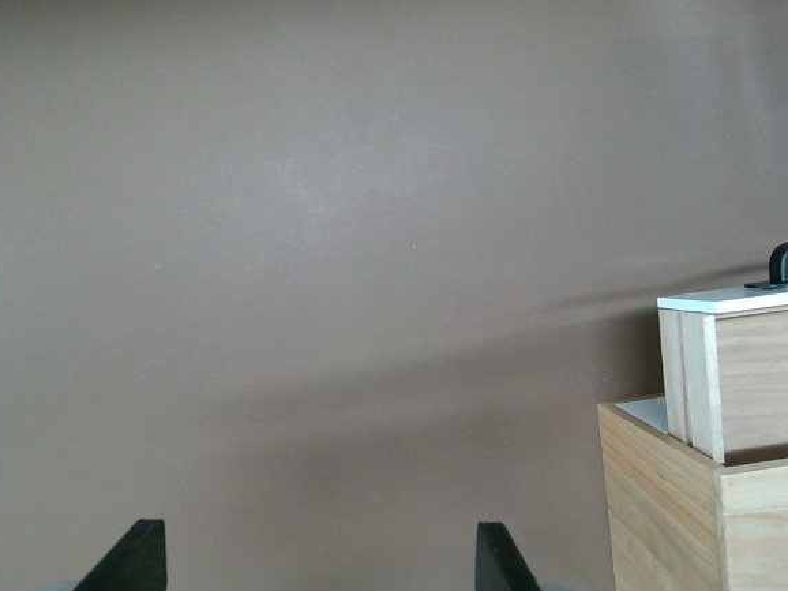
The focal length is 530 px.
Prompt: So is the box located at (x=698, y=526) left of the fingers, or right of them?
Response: right

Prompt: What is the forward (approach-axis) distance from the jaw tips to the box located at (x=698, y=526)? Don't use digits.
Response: twenty-five centimetres

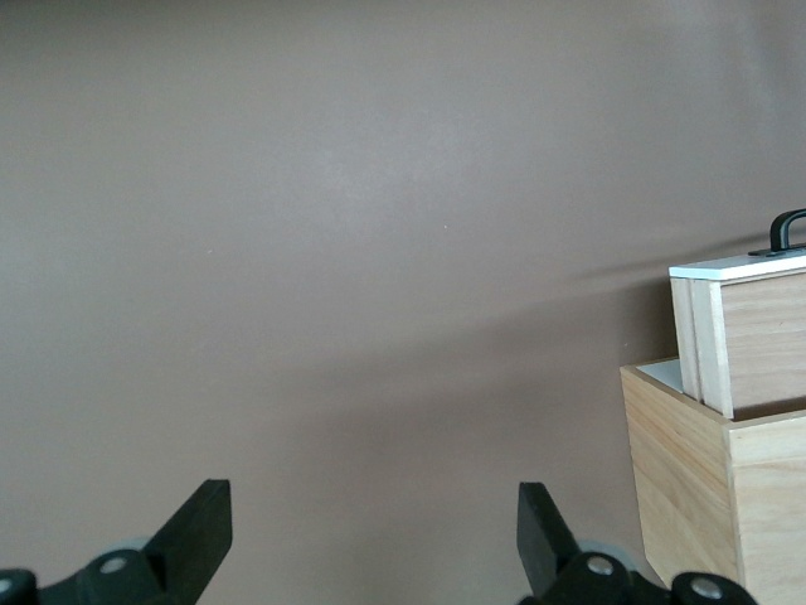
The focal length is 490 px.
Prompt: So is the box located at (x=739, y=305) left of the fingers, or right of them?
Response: right

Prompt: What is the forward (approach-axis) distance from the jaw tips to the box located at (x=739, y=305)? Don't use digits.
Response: twenty-six centimetres

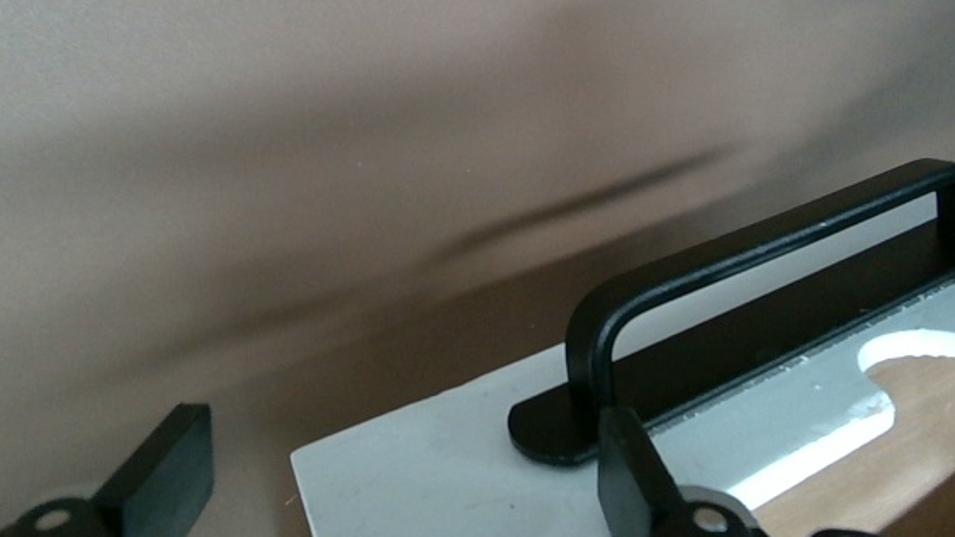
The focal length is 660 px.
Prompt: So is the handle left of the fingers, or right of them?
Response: right

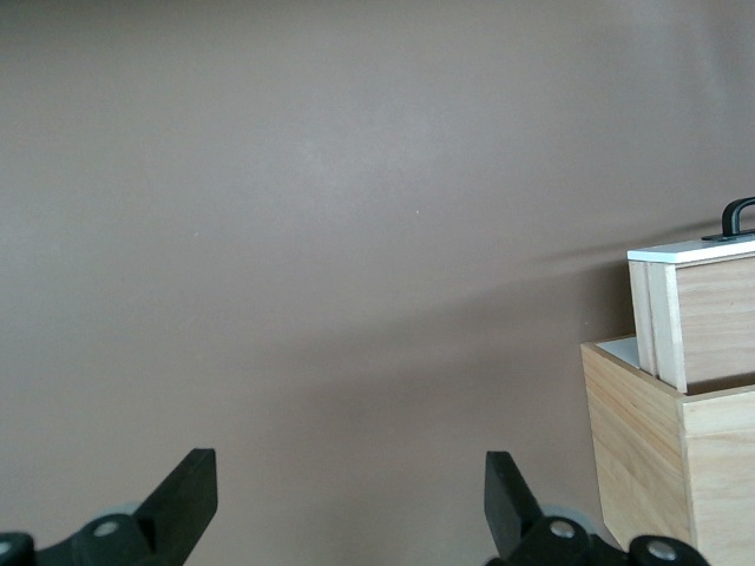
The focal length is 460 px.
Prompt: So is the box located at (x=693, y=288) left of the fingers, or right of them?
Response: right

